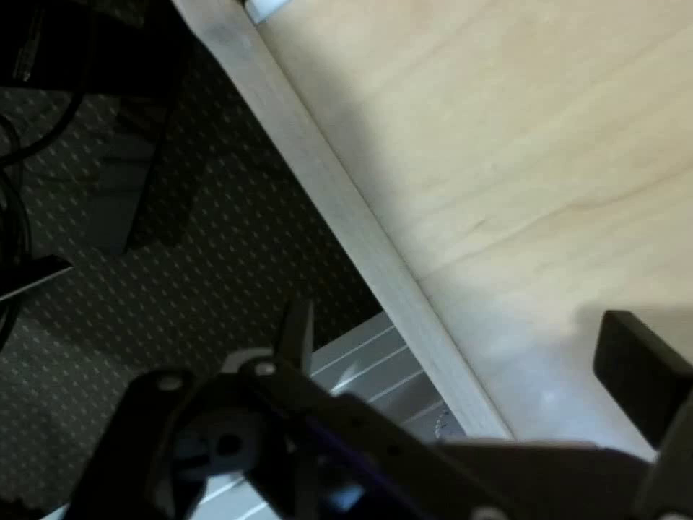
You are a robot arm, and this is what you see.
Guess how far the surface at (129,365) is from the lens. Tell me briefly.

Its depth is about 104.0 cm.

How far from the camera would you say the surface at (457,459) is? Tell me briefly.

Its depth is about 9.1 cm.

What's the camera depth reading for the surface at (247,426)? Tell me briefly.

Close to 11.3 cm.

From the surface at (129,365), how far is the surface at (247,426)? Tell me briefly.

Roughly 102.3 cm.

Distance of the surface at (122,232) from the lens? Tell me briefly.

It's 95.6 cm away.

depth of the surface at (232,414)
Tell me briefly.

11.1 cm or so.

